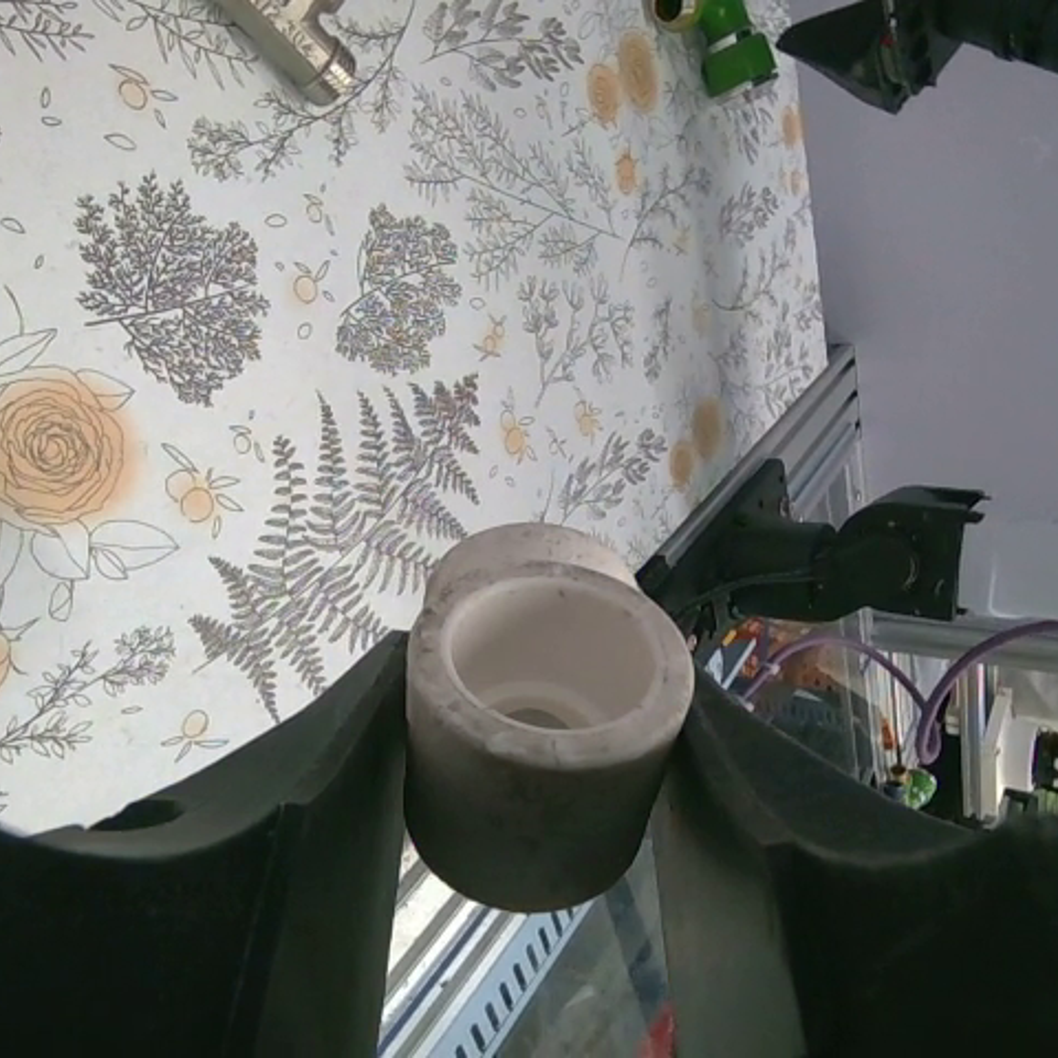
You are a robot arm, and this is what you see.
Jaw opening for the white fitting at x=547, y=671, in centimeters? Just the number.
3.3
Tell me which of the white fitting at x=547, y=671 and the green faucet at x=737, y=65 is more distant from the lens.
green faucet
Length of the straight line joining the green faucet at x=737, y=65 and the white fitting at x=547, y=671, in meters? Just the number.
0.473
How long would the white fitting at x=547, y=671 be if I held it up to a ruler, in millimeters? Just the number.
47
